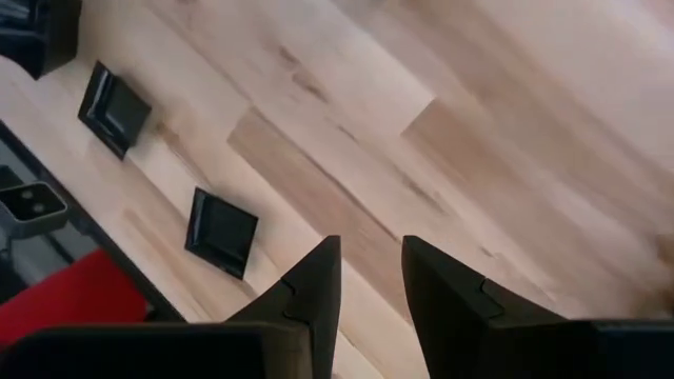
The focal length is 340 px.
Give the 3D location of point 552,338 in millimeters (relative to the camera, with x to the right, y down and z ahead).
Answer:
(25, 18, 41)

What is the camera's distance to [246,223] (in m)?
0.281

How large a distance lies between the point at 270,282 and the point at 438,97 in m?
0.206

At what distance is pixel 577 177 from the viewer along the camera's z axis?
201mm

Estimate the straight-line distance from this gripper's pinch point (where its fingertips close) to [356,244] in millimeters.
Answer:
157

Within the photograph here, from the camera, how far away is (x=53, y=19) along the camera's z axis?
0.908 feet

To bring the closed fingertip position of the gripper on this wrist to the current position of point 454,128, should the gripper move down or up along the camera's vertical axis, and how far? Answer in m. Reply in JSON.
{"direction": "up", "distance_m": 0.058}

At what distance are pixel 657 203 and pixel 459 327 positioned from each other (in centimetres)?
20.0

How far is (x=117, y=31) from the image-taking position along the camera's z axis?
0.287 metres

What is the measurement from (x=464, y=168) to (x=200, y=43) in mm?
220

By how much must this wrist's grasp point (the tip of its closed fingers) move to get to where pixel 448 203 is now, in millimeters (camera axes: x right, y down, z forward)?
(62, -9, 125)

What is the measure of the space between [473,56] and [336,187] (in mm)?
126

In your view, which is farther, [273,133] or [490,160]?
[273,133]

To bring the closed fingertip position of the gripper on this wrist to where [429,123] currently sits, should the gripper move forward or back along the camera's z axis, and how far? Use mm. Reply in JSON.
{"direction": "forward", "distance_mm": 114}

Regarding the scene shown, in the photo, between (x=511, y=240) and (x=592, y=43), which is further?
(x=511, y=240)

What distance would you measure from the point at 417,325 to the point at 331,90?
185 mm

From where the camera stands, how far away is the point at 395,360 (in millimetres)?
279

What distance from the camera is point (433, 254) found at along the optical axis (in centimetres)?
8.8

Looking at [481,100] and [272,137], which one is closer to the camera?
[481,100]

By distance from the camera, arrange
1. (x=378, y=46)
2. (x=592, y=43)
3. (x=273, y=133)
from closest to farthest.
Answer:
(x=592, y=43), (x=378, y=46), (x=273, y=133)

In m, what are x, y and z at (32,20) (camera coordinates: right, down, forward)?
(-0.268, -0.146, 0.291)

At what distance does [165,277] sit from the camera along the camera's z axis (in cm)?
33.8

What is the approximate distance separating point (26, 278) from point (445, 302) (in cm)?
273.9

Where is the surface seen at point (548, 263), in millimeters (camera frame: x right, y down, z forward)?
(135, 48, 223)

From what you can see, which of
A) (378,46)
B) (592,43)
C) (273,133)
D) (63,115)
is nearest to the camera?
(592,43)

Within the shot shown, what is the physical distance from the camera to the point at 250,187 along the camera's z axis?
11.09 inches

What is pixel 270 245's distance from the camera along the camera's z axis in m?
0.290
